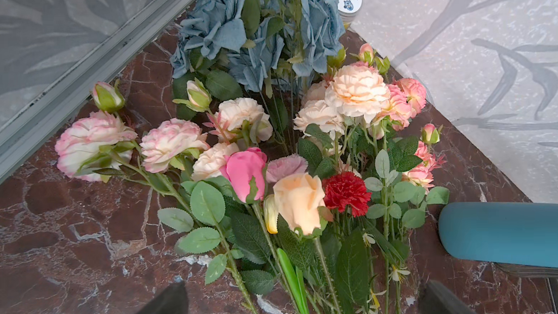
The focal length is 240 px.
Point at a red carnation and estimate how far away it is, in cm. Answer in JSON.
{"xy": [346, 191], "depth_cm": 28.1}
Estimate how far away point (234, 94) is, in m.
0.312
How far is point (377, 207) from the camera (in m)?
0.360
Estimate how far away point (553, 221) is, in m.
0.323
